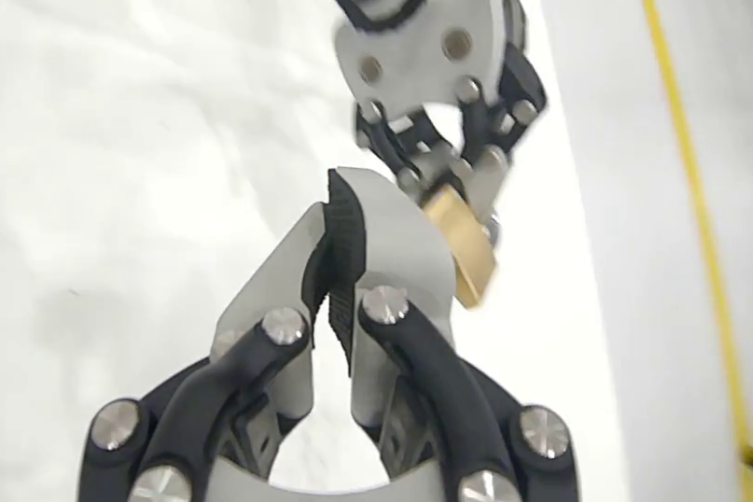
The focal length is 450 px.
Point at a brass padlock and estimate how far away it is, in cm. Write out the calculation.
Location: (468, 243)
Opposite edges: (442, 188), (483, 294)
Span in the image = sqrt((483 - 442)^2 + (294 - 188)^2) = 114 px
Physical span ≈ 4.8 cm
Depth = focal length * physical span / span in the image = 450 * 4.8 / 114 = 18.9 cm
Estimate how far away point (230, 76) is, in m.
0.372
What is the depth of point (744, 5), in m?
2.164
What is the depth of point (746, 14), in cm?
215.6
